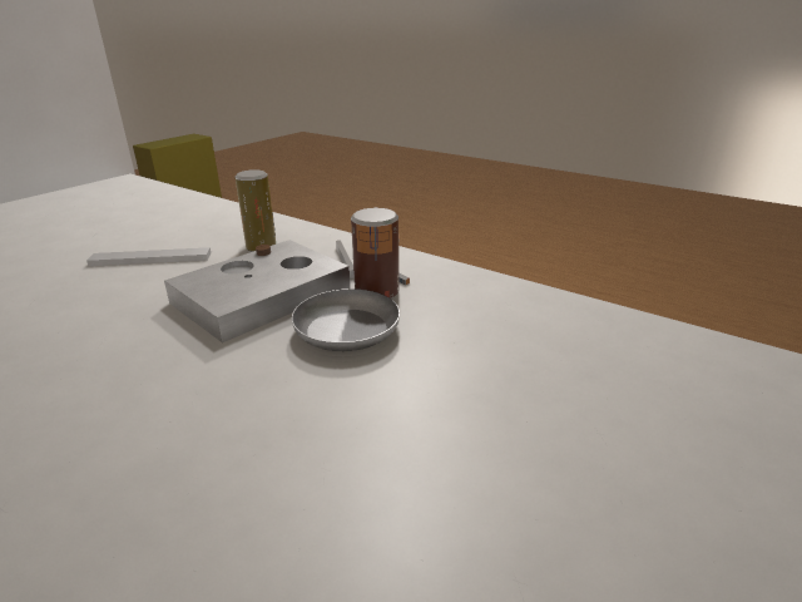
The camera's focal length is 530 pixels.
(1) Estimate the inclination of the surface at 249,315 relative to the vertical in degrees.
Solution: 0 degrees.
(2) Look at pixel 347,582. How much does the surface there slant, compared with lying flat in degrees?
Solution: 0 degrees.
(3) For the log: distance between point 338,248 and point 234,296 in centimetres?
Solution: 24.9cm.
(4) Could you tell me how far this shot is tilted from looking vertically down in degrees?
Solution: 62 degrees.
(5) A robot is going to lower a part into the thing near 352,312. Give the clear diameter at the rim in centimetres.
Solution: 13.6cm.
